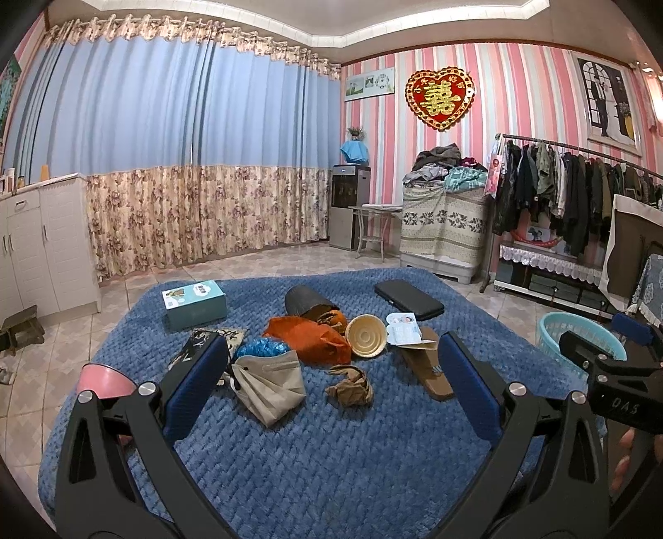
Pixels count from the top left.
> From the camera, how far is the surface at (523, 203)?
1.530 metres
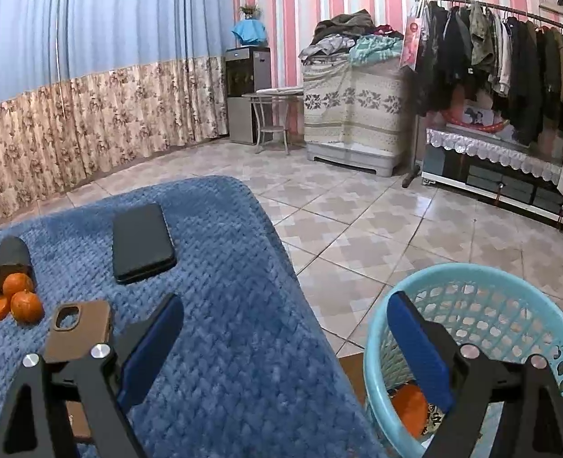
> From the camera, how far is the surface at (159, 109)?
2.367 metres
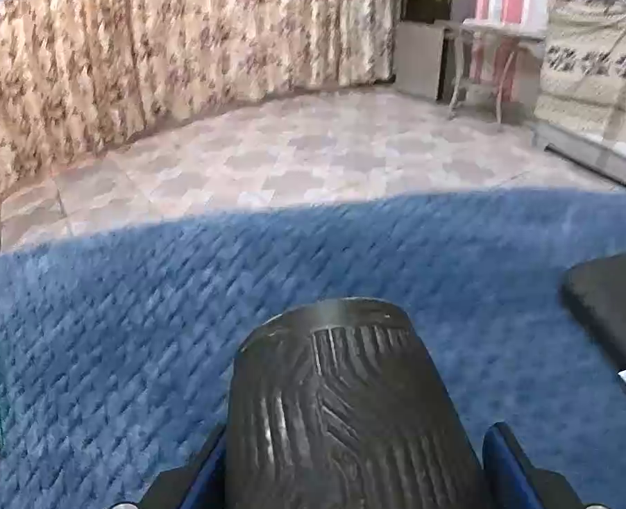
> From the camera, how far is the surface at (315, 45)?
2.435 metres
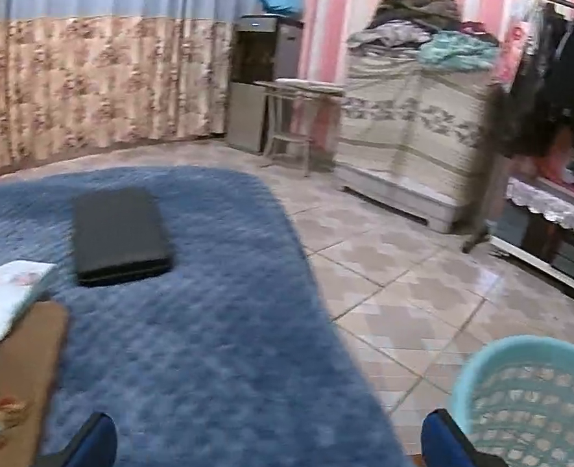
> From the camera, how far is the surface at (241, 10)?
2.787 metres
